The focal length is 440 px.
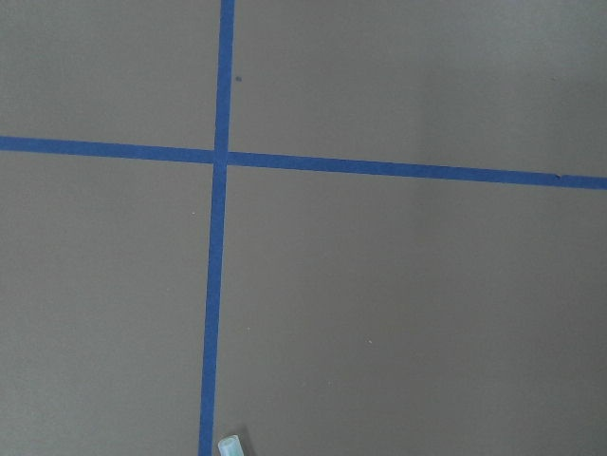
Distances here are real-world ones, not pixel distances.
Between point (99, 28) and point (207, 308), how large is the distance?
0.217 m

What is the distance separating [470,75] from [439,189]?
0.093 metres

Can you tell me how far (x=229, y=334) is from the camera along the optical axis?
0.331 m

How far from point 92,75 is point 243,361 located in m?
0.236

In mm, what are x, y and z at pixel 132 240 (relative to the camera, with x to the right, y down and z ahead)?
(-125, 8, 322)

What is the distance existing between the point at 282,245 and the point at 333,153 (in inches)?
3.16

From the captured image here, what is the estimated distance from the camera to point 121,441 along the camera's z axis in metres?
0.325

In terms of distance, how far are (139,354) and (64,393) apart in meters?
0.060

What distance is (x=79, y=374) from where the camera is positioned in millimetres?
321

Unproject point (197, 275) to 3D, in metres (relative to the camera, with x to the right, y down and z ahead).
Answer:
(-0.079, 0.034, 0.328)

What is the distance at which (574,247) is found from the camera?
1.176 ft

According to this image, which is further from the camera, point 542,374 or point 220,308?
point 542,374

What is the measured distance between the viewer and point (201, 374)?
33.0 centimetres

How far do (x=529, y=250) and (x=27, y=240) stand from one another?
1.254 feet

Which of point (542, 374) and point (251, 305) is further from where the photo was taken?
point (542, 374)

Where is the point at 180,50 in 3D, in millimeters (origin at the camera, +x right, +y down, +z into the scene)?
(-90, -131, 322)

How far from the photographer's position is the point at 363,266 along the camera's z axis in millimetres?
340

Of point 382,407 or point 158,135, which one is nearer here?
point 158,135

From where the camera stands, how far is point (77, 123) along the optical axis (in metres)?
0.316

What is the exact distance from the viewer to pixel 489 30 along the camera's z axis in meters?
0.347

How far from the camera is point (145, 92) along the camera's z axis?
32.0 cm
